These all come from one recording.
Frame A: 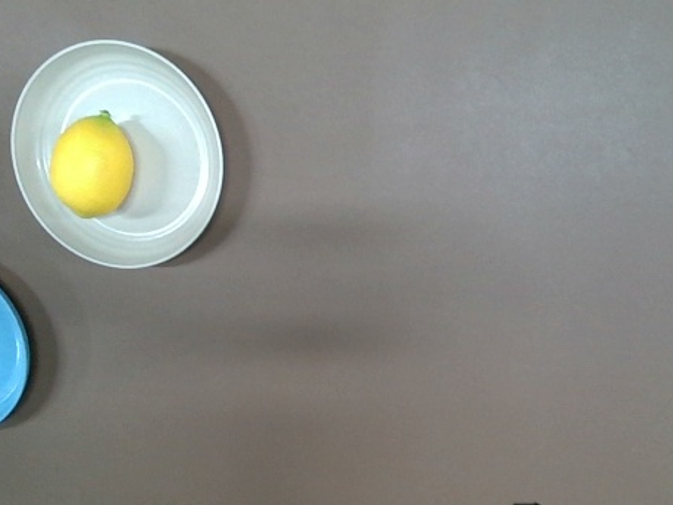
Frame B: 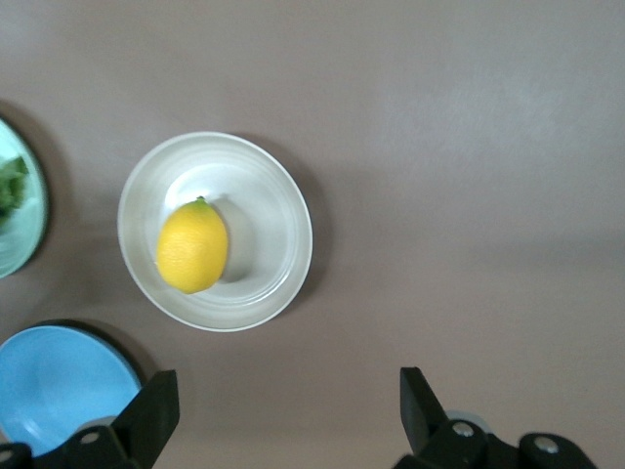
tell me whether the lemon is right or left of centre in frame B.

left

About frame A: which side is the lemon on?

left

